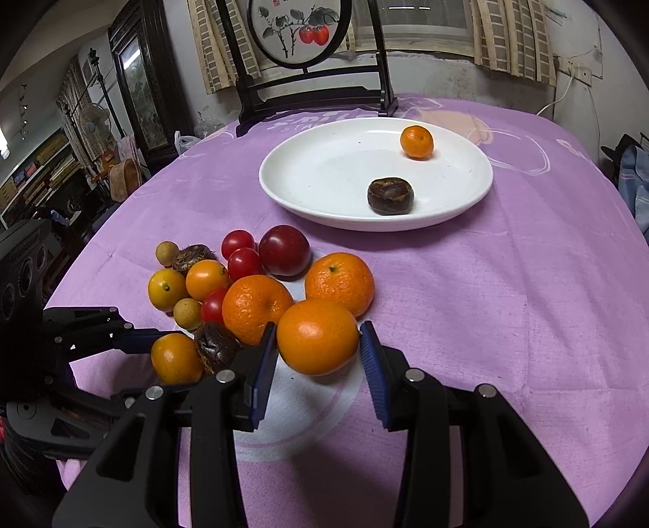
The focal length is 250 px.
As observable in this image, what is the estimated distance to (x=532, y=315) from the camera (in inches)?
4.78

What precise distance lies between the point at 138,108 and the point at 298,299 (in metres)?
1.958

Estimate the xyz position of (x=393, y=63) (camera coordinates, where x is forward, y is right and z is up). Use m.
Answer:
(0.762, 0.301, 0.848)

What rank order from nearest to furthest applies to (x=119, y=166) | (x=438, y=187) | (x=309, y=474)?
1. (x=309, y=474)
2. (x=438, y=187)
3. (x=119, y=166)

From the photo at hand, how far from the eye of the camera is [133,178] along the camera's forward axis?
1.375 m

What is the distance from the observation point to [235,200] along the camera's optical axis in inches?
11.37

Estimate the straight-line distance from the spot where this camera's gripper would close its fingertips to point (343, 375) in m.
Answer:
0.030

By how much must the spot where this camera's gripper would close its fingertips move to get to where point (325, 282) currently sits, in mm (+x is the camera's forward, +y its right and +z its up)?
(17, 1, 27)

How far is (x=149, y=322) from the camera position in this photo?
0.188 metres

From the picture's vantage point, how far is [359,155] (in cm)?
30.3

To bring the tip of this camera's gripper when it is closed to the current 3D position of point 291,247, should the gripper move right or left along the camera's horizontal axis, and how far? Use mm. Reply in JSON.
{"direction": "left", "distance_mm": 23}

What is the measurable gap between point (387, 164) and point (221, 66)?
1103 mm

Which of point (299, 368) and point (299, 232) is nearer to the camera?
point (299, 368)

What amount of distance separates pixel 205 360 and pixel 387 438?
4.20 inches

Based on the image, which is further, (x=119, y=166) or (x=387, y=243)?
(x=119, y=166)

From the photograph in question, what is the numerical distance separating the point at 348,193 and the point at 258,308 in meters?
0.158

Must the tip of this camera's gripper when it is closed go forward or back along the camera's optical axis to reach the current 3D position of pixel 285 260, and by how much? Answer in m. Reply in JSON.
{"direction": "forward", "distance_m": 0.047}

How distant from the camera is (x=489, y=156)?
0.252 metres

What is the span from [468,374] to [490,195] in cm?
18.8

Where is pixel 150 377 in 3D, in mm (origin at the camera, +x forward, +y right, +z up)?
(149, -136, -89)

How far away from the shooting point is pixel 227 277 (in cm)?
18.0

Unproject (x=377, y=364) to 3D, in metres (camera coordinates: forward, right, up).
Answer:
(0.087, 0.021, -0.037)

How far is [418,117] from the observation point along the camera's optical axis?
37.1 centimetres

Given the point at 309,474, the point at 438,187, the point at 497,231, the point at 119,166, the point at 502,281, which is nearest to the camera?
the point at 309,474

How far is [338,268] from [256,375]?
0.084 metres

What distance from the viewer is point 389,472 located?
91mm

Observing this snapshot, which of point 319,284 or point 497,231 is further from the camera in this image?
point 497,231
